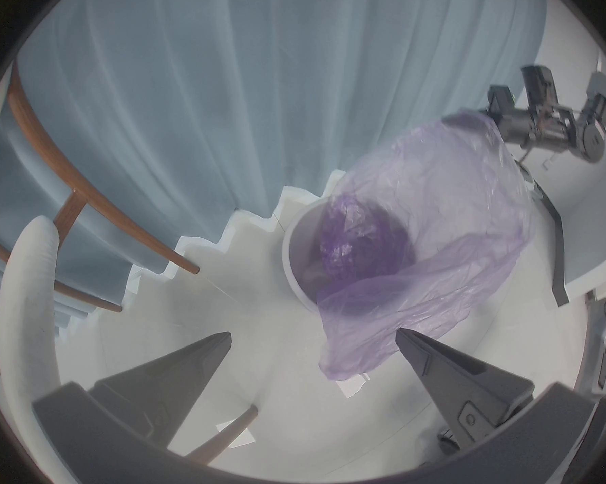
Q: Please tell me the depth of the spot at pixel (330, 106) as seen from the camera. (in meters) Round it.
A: 0.33 meters
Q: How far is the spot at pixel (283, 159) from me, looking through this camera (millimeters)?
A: 508 millimeters
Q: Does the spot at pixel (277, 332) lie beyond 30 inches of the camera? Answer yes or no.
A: No
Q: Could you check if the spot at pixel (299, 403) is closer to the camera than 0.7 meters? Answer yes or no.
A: Yes
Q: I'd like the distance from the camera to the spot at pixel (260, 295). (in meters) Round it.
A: 0.46 meters
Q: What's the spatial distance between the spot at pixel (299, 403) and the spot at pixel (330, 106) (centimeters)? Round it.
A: 69 centimeters
